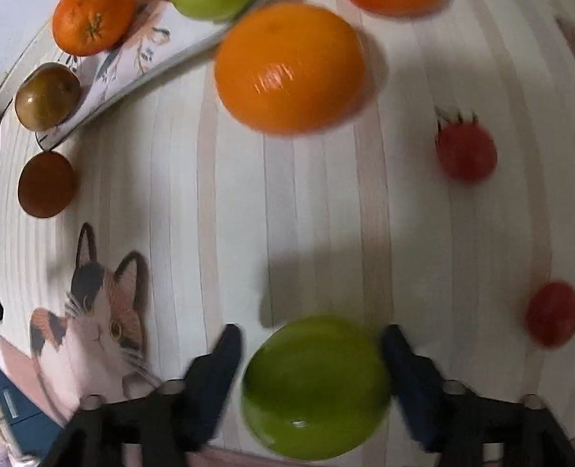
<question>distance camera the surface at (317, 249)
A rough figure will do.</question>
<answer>About 132 millimetres.</answer>
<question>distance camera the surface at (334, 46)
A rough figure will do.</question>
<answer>About 89 millimetres.</answer>
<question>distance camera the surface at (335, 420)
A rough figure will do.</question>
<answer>About 81 millimetres.</answer>
